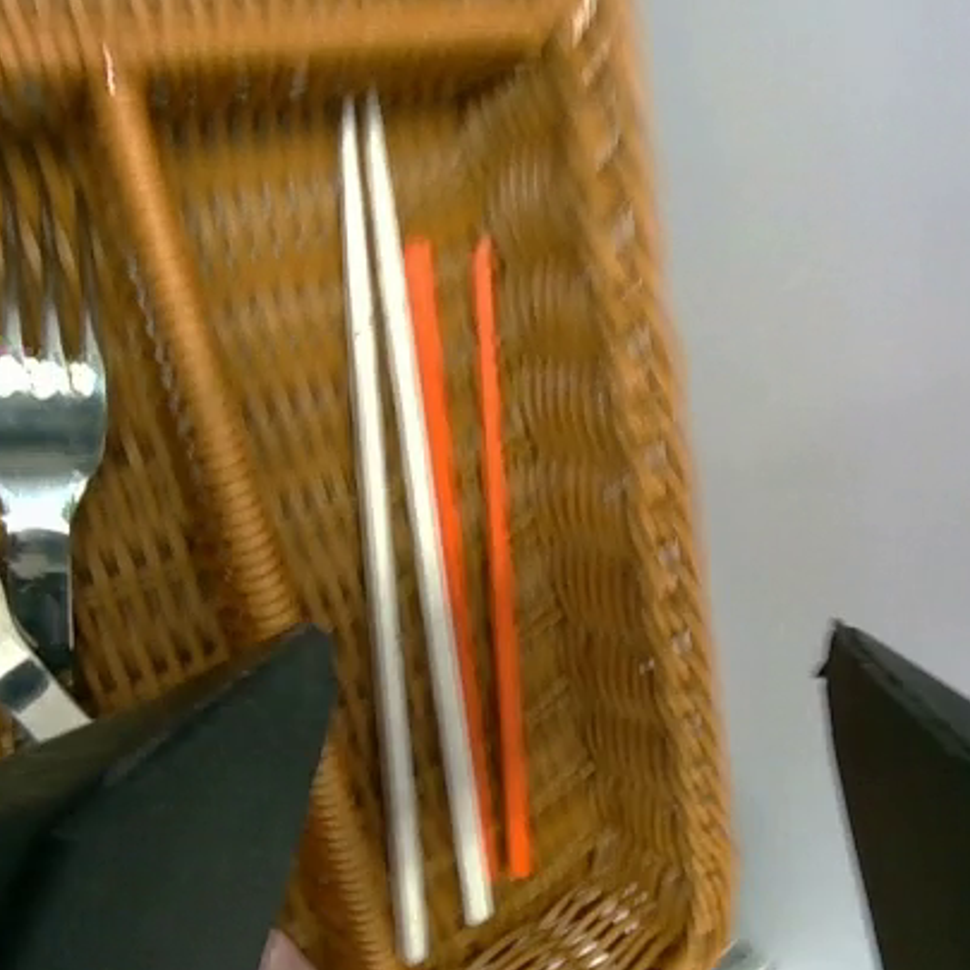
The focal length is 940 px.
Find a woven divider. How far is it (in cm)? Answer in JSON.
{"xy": [161, 82], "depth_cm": 15.6}
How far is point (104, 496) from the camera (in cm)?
20.6
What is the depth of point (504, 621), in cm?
27.3
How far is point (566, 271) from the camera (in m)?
0.22
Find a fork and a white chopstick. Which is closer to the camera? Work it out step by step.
Fork: pixel (37, 408), depth ≈ 18.9 cm
White chopstick: pixel (410, 911), depth ≈ 27.1 cm
Depths: 18.9 < 27.1
Closer: fork
